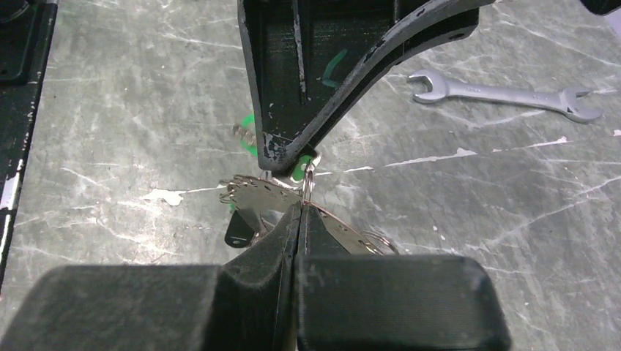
Operator: The surface at 198,76 — depth?
Options: 240 millimetres | 685 millimetres | 341 millimetres | 483 millimetres
Robot: 341 millimetres
Operator: Compare the depth of the surface at 83,125 and the surface at 507,319; which is closer to the camera?
Options: the surface at 507,319 | the surface at 83,125
Robot: the surface at 507,319
Operator: Camera-to-surface at 283,58 range?
Options: 74 millimetres | 22 millimetres | 40 millimetres | 135 millimetres
Robot: 135 millimetres
Operator: What distance separates the surface at 512,297 from the camera?
Options: 535 millimetres | 1046 millimetres | 274 millimetres | 2043 millimetres
Robot: 274 millimetres
Operator: How far into the scene is the surface at 190,204, counting from the camera?
Options: 284 millimetres | 177 millimetres
Robot: 284 millimetres
Operator: What is the depth value of the surface at 499,208?
Options: 307 millimetres | 166 millimetres
Robot: 307 millimetres
